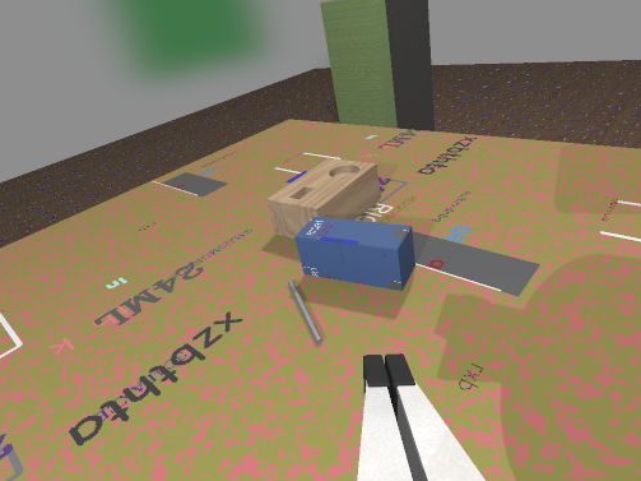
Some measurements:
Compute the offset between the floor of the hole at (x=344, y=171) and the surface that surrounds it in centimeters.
0.6 cm
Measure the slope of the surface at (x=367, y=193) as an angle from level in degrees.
90 degrees
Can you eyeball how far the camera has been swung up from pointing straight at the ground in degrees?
59 degrees
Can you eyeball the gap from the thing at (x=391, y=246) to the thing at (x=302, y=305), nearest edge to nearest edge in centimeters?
1.1 cm
